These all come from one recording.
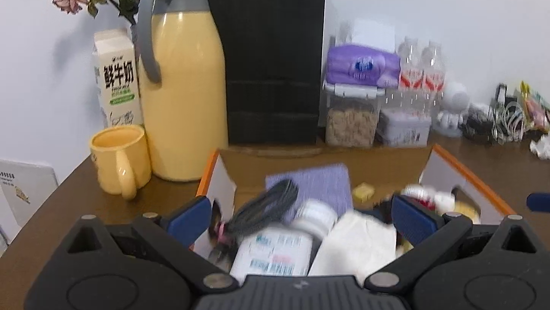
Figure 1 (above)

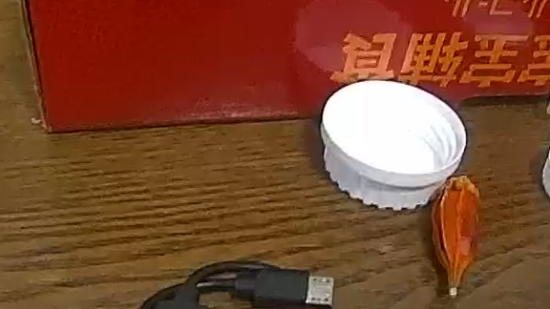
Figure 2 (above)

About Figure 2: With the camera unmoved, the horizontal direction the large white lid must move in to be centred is left.
